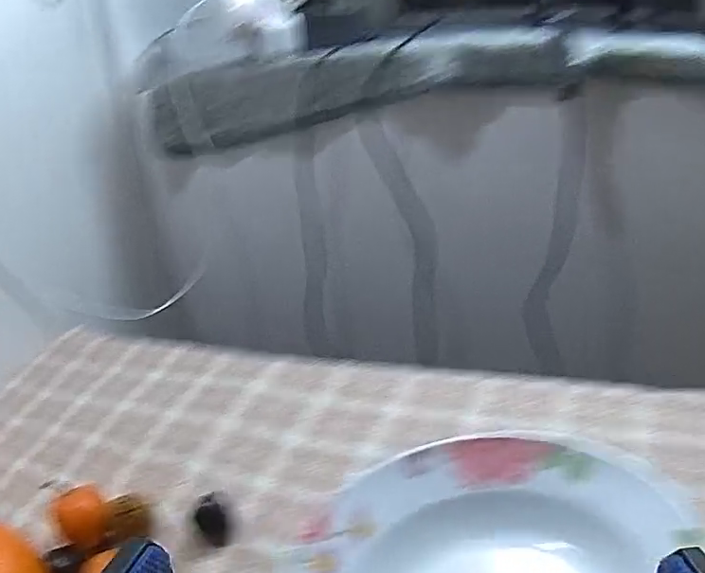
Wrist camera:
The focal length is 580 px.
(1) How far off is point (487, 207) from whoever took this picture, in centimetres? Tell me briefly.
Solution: 49.9 cm.
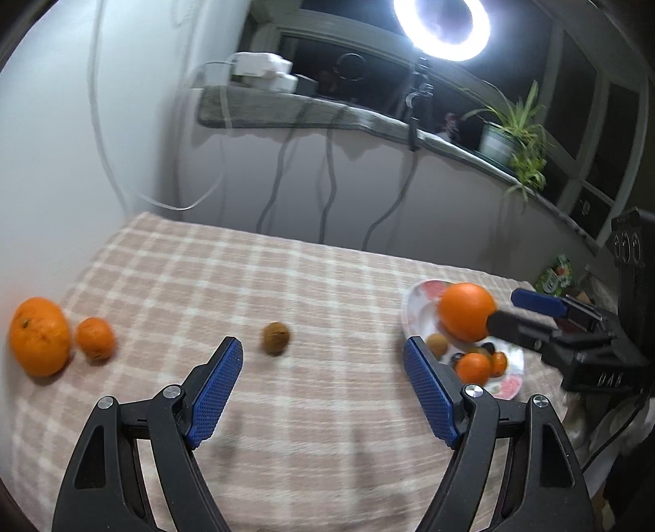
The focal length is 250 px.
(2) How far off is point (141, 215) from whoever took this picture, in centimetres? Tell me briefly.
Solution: 30.5 cm.
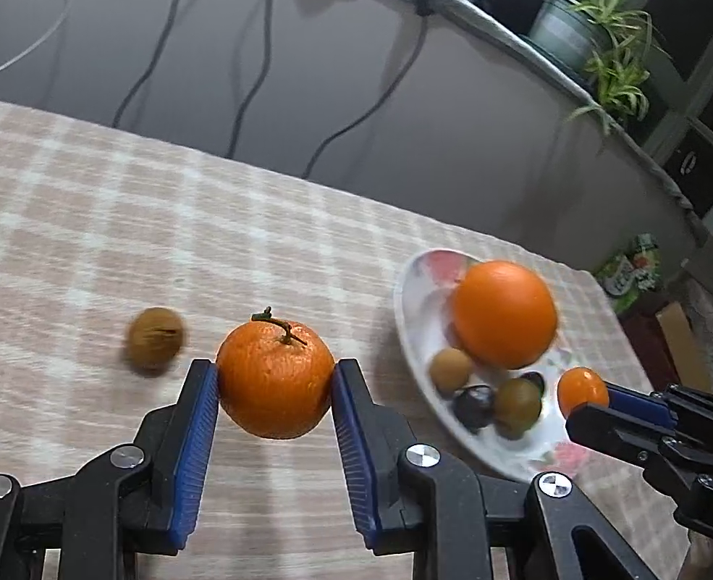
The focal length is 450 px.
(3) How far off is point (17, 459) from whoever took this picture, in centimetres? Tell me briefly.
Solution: 11.7 cm.
